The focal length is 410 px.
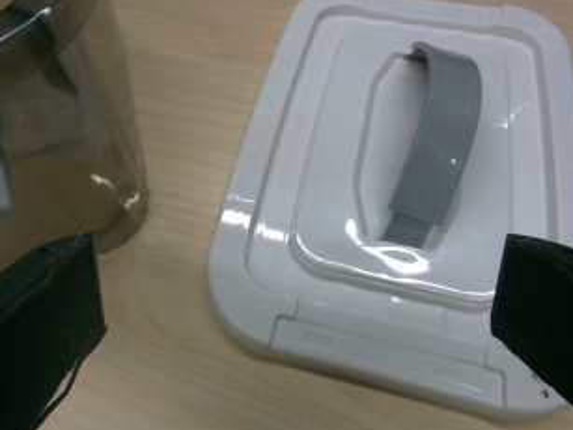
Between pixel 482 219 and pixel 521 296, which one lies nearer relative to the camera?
pixel 521 296

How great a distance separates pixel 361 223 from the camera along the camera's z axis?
0.196m

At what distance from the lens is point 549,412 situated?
6.40 inches

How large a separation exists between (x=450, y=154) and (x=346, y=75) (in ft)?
0.305

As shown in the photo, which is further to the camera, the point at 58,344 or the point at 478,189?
the point at 478,189

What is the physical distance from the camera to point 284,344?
167 millimetres

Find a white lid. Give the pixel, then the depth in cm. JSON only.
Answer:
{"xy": [426, 210], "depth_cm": 18.2}

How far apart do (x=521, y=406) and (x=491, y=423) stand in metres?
0.013

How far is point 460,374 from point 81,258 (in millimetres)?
154

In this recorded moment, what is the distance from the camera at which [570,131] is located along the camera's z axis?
0.735 ft

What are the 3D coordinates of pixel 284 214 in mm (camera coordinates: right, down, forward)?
(-1, 0, 198)

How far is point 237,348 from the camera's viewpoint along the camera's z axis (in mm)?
176

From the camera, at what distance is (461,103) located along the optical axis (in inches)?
7.17

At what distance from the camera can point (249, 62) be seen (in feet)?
0.840

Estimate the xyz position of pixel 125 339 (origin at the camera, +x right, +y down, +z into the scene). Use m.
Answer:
(-0.072, 0.056, 0.177)

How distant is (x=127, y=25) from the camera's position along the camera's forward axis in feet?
0.896

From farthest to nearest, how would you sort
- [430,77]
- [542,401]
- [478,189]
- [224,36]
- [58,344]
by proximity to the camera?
[224,36], [478,189], [430,77], [542,401], [58,344]

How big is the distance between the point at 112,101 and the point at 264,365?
173 mm
